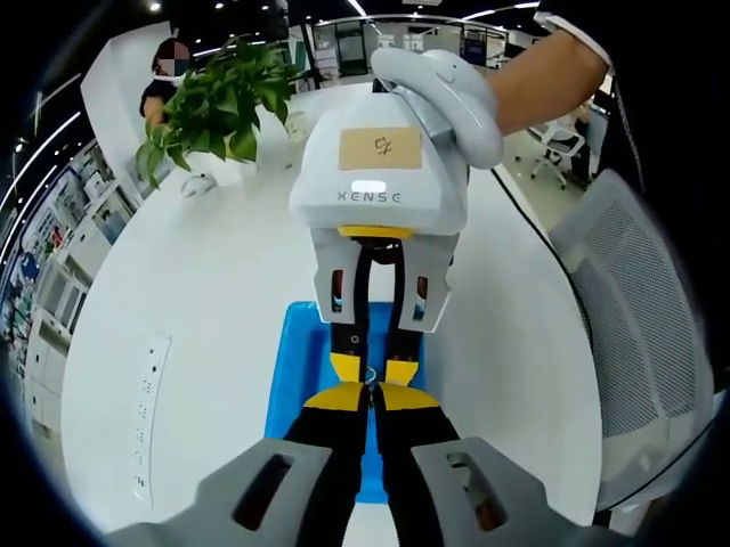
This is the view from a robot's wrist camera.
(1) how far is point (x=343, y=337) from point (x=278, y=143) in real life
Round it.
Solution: Around 68cm
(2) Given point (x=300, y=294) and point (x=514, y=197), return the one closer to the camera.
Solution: Point (x=300, y=294)
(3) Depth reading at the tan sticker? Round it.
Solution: Around 7cm
